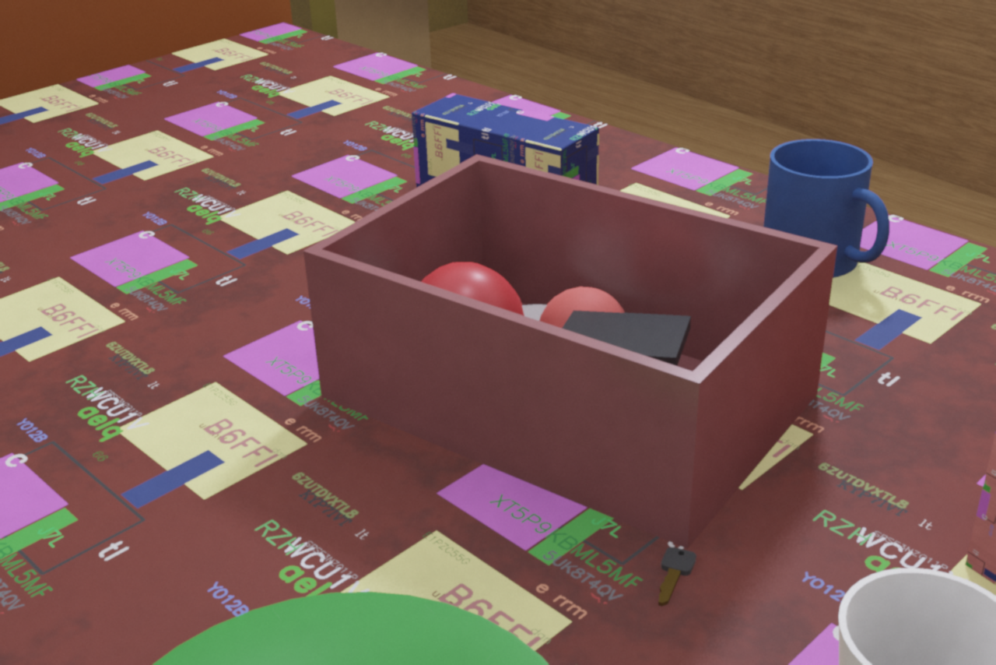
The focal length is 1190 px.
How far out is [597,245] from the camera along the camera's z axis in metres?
0.909

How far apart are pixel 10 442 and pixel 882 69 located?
118.38 inches

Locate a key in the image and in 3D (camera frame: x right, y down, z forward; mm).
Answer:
(675, 568), at (104, 139, 703)

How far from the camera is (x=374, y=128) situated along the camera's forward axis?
1.336 m

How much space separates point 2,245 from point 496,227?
1.571 feet

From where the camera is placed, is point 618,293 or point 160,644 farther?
point 618,293

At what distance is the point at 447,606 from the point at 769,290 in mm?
332

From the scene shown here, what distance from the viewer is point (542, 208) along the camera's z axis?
0.925 meters

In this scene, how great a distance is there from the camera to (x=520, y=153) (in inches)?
41.77

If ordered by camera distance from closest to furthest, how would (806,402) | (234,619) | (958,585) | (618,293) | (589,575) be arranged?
(958,585) → (234,619) → (589,575) → (806,402) → (618,293)

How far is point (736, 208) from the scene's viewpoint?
1134 millimetres

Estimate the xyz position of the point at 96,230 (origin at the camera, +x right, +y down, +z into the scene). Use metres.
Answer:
(-0.380, -0.096, 1.127)

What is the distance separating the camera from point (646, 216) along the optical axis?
0.871m

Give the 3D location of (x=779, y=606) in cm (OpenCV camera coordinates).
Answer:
(16.0, 15.6, 67.9)

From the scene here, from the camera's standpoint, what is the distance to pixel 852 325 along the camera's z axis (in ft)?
3.093

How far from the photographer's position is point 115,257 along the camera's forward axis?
1.079 meters

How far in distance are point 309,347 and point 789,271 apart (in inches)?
14.60

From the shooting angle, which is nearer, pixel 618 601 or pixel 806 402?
pixel 618 601
